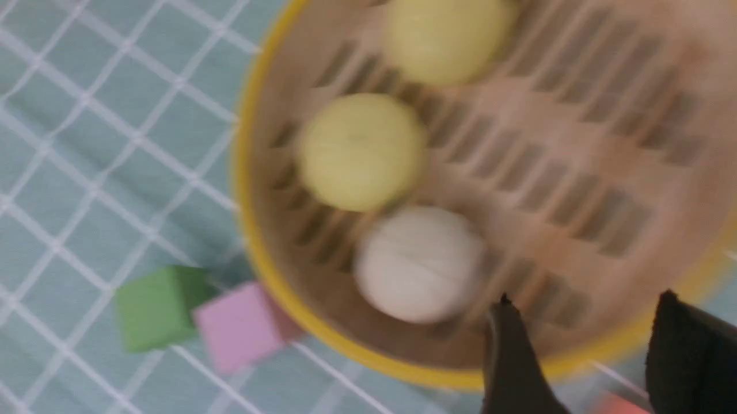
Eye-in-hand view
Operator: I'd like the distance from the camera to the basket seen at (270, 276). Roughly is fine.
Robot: 23 cm.
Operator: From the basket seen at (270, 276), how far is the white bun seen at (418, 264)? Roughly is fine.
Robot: 7 cm.
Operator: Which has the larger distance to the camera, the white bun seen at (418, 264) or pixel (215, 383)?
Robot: Pixel (215, 383).
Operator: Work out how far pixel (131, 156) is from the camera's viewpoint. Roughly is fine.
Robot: 35 cm.
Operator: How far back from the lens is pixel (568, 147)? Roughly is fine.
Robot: 25 cm.
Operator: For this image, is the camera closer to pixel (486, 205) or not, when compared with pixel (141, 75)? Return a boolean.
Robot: True
